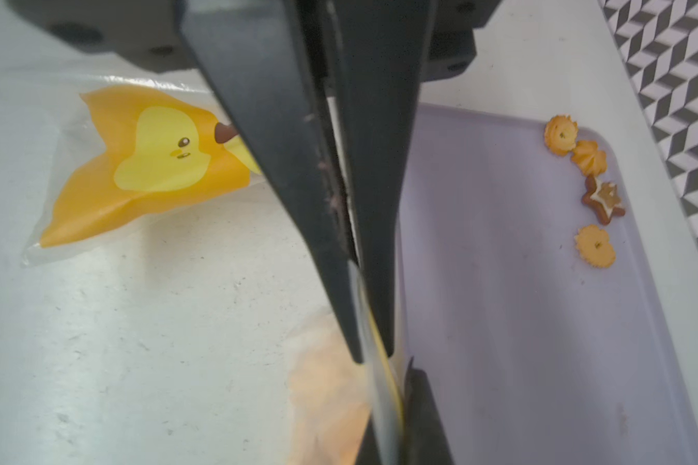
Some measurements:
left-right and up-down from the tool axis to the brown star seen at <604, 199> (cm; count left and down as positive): (-25.6, 9.1)
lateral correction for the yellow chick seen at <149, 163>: left
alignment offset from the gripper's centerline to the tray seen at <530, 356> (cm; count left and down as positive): (-13.6, 16.6)
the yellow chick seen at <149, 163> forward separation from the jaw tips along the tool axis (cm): 13.0
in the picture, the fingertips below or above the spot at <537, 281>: below
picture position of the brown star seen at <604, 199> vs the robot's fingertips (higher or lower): higher
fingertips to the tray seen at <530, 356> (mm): 262
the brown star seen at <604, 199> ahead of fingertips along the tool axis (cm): 28.2
